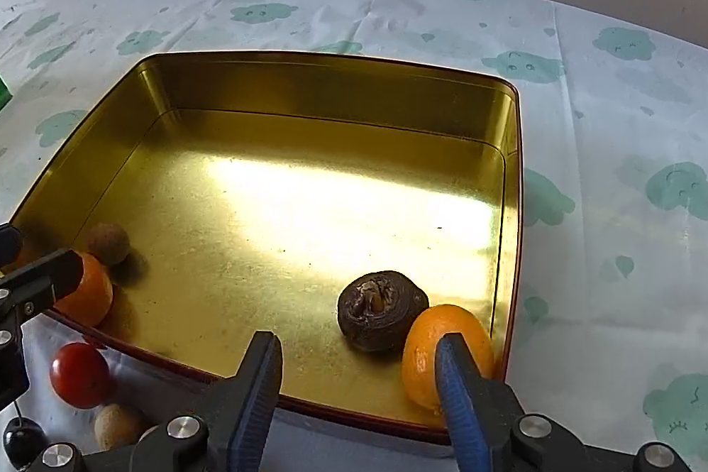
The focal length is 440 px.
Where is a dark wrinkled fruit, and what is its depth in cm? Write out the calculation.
Pixel: (377, 309)
Opposite edges: (355, 345), (401, 274)
Size in pixels = sqrt((401 - 355)^2 + (345 - 274)^2) = 85 px
Real size: about 3.5 cm
Distance from the camera = focal length * real size / size in pixels = 440 * 3.5 / 85 = 18.1 cm
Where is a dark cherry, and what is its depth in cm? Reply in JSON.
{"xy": [23, 440], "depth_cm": 13.6}
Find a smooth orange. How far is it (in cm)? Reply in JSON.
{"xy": [89, 302], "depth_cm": 17.8}
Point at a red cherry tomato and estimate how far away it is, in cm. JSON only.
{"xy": [81, 379], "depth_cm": 15.3}
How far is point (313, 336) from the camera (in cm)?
18.6
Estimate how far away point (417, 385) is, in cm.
14.9
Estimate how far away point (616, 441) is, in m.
0.146
